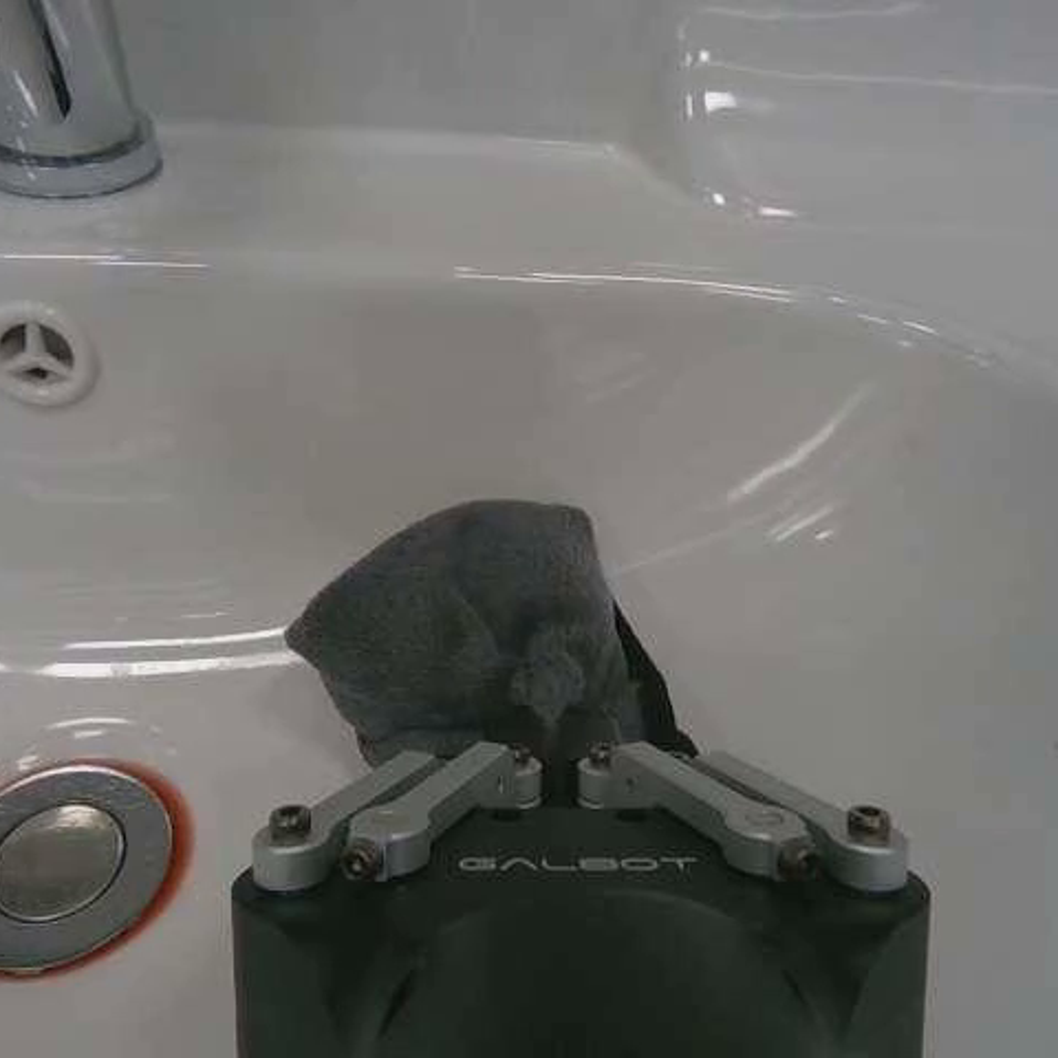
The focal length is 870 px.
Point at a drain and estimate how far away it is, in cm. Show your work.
Location: (38, 358)
Opposite edges: (38, 305), (38, 404)
Span in pixels = 404 - 305 = 99 px
Real span ≈ 2.7 cm
Distance from the camera = focal length · real span / span in pixels = 870 · 2.7 / 99 = 23.7 cm
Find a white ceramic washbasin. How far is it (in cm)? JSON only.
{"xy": [159, 516], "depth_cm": 26.0}
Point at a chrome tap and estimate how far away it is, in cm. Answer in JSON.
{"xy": [62, 131], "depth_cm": 24.0}
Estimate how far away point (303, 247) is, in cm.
24.1
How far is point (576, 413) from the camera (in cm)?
25.2
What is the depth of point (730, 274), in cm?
25.3
